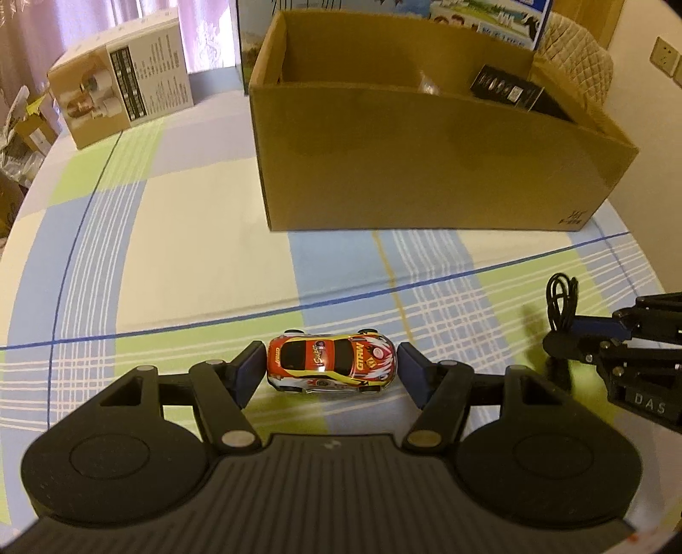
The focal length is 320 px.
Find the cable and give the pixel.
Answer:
(562, 298)

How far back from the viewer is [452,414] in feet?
0.219

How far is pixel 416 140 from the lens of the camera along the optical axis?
0.587 ft

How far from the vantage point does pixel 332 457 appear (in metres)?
0.055

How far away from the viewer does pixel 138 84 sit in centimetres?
28.7

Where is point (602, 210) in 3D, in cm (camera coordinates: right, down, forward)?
(36.4, -8.3, 30.8)

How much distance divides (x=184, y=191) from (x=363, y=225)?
17.0 centimetres

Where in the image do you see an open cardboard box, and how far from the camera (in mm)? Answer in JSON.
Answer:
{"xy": [426, 171], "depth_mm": 202}

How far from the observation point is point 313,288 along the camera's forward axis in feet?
0.746

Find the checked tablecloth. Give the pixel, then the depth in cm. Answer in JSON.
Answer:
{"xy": [192, 256], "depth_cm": 23.5}

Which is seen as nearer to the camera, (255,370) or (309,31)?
(255,370)

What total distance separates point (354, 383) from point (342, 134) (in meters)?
0.135

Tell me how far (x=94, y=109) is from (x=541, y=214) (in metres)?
0.519

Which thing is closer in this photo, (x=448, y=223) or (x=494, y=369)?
(x=494, y=369)

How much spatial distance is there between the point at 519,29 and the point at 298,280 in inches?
20.26

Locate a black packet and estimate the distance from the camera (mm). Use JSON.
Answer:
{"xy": [507, 88], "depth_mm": 264}

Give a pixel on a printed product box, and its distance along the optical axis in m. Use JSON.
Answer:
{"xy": [124, 98], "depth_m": 0.291}

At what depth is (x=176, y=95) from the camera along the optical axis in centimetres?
33.0

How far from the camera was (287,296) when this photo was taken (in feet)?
0.730

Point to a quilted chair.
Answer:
[576, 56]

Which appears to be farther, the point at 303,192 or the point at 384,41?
the point at 384,41

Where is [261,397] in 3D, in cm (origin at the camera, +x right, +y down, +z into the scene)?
(-4.4, 7.8, 18.4)

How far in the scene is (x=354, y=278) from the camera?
23.4 centimetres
